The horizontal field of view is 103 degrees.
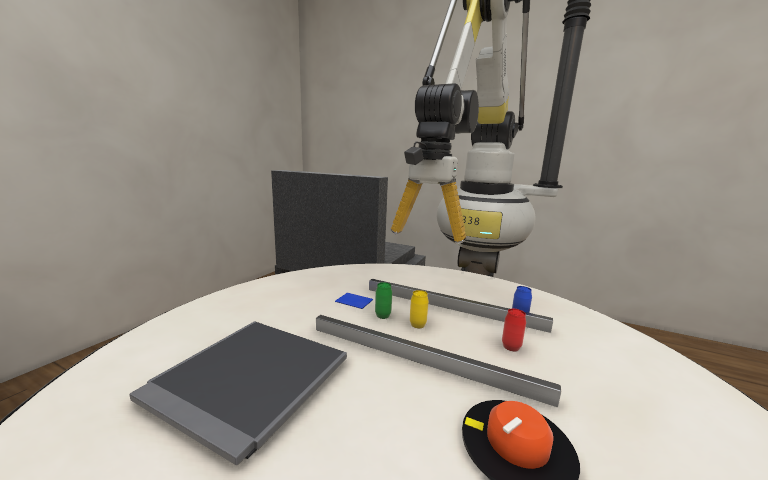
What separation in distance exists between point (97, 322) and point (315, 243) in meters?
1.382

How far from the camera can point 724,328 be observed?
1953mm

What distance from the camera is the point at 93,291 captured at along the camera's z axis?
1.662m

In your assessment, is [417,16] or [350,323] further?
[417,16]

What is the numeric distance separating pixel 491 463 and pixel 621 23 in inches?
99.34

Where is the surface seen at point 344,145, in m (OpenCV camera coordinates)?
(-0.361, -0.863, 2.831)

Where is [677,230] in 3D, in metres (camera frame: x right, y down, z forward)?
(1.847, -0.060, 1.949)

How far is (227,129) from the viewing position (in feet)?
7.340

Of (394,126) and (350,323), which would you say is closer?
(350,323)

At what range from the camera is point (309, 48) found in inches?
109.15

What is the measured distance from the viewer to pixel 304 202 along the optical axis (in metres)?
1.342

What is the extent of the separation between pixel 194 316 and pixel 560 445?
0.666 meters

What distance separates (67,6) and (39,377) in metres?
1.722

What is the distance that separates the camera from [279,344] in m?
0.527

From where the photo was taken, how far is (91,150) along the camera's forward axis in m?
1.571

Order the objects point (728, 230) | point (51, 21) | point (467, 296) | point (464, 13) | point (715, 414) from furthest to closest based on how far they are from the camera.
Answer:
point (464, 13) → point (728, 230) → point (51, 21) → point (467, 296) → point (715, 414)

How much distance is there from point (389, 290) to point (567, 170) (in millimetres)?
2028

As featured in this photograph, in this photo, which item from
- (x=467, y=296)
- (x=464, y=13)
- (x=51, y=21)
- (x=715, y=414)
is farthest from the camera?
(x=464, y=13)

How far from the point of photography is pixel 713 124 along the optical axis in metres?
1.780

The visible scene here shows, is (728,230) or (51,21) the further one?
(728,230)

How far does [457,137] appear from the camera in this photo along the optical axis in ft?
7.856

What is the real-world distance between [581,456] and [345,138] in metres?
2.776

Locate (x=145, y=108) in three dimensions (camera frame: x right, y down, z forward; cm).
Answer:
(-135.4, -74.6, 175.8)
